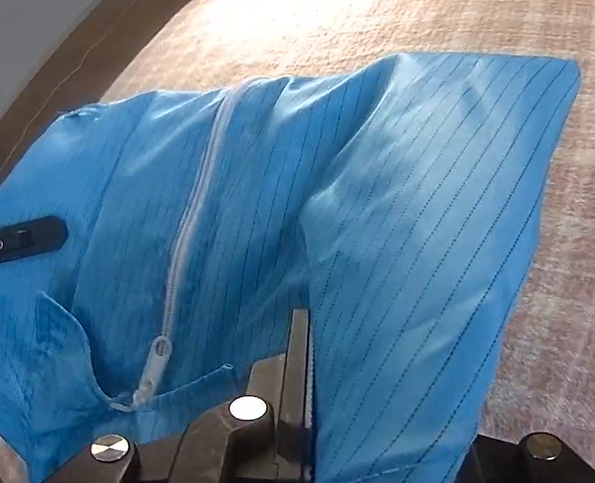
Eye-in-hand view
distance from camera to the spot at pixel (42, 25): 200.7 centimeters.
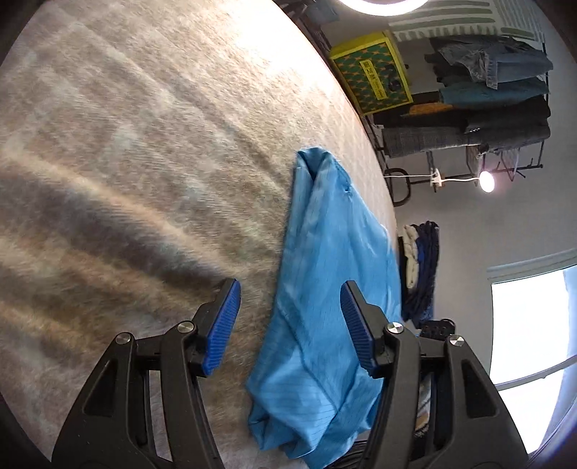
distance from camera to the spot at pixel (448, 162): 128.6 centimeters.
